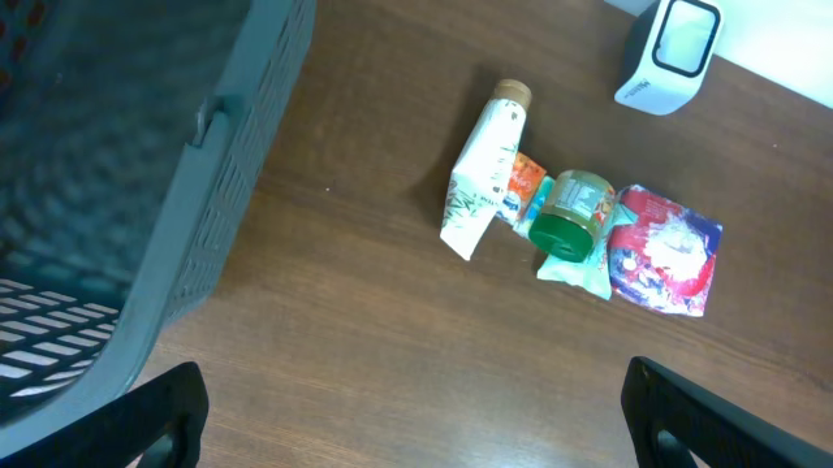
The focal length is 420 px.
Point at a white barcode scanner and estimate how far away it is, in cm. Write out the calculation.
Position in the image: (674, 30)
Edge pixels: (626, 40), (706, 66)
Apparent size = sqrt((706 - 626)**2 + (66 - 40)**2) = 84 px
Physical size ~ 10.5 cm
Distance from the camera = focal length * physical size / apparent size = 420 * 10.5 / 84 = 52.5 cm
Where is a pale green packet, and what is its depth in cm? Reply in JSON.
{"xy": [586, 274], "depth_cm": 48.1}
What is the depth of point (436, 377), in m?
0.470
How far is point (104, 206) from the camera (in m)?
0.397
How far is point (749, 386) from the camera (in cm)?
55.3
